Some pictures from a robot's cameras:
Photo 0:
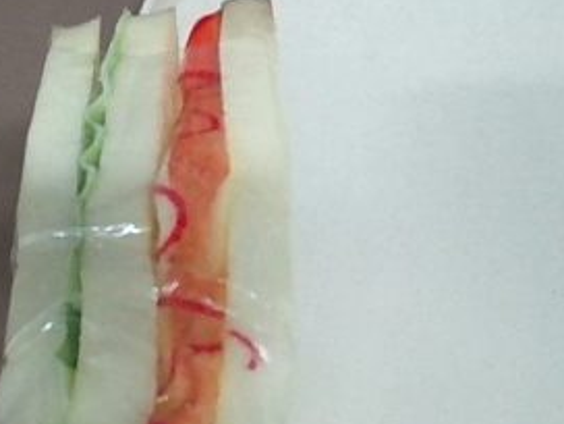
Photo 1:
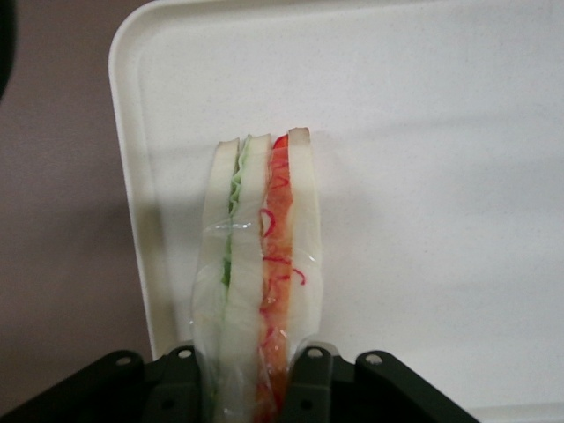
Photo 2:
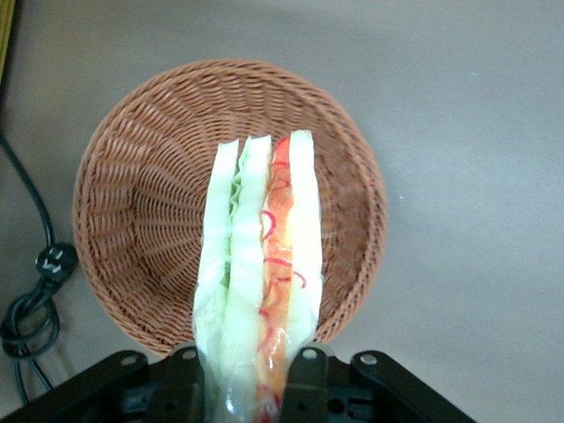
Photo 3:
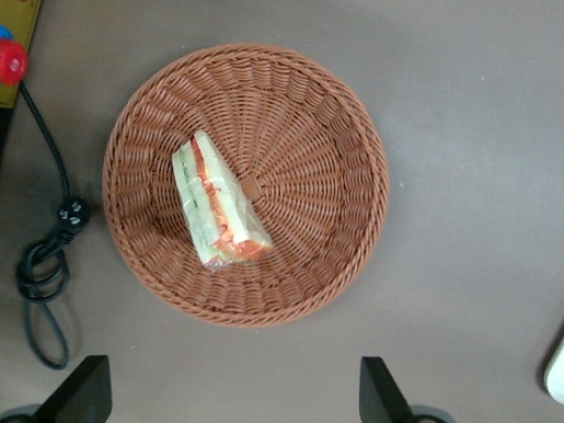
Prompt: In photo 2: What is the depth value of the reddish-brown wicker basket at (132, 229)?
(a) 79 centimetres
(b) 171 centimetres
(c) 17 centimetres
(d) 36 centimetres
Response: (d)

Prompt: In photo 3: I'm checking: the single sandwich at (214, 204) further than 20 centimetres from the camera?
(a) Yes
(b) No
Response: (a)

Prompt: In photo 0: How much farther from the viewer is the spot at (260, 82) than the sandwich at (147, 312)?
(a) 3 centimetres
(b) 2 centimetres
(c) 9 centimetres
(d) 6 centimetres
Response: (a)

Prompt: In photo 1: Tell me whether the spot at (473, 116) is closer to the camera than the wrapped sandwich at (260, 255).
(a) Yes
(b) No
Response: (b)

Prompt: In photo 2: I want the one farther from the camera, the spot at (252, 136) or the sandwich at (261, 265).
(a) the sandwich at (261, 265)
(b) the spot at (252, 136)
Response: (b)

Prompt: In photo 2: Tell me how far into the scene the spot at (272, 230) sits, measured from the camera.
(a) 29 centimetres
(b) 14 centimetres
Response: (b)

